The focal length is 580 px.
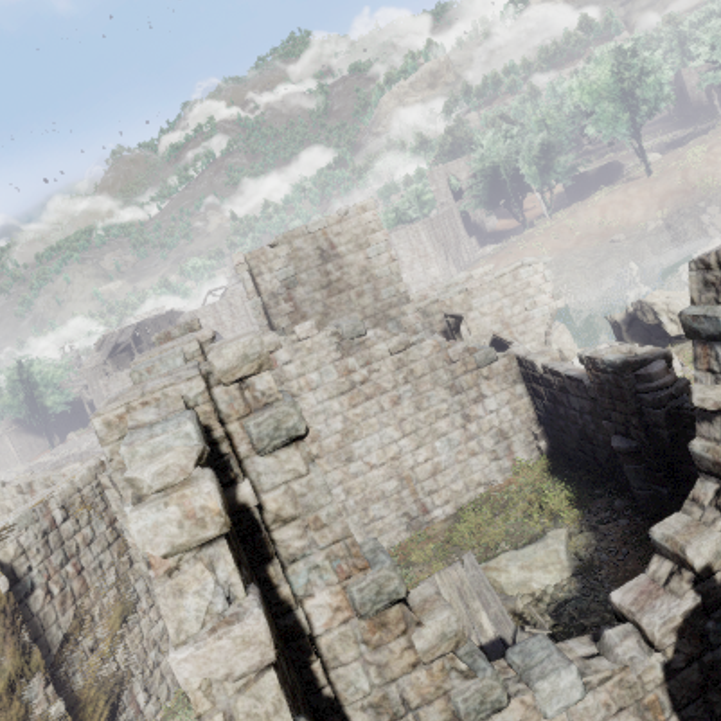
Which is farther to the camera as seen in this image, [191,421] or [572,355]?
[572,355]

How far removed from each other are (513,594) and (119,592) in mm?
9547

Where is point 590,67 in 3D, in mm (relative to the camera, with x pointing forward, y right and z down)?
(50033, 20347, -26210)

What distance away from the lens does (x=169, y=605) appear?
4.77m

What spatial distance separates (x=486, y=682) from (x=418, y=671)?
92 cm

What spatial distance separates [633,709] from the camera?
29.1 ft

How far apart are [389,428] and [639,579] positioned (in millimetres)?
8632

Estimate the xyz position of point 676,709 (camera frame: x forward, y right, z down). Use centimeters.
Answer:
(909, 431, 473)

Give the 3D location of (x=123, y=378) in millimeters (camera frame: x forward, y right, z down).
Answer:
(63865, -27018, 1830)

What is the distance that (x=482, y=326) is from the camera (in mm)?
23761

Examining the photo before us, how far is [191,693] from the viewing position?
4.66 metres

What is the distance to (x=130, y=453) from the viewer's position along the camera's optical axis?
5527 millimetres

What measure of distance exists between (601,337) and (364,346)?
2335 cm

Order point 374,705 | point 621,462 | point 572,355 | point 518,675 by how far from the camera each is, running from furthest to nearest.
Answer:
point 572,355 > point 621,462 > point 518,675 > point 374,705

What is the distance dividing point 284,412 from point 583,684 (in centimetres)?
548

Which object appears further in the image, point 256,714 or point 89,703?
point 89,703

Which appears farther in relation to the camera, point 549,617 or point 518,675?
point 549,617

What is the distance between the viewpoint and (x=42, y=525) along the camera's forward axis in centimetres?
1323

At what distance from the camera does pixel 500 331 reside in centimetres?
2390

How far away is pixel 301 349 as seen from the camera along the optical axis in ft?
54.1

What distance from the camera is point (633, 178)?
55.0 metres

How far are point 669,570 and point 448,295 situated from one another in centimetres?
1512

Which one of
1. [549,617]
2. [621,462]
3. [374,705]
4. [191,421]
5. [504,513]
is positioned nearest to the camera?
[191,421]
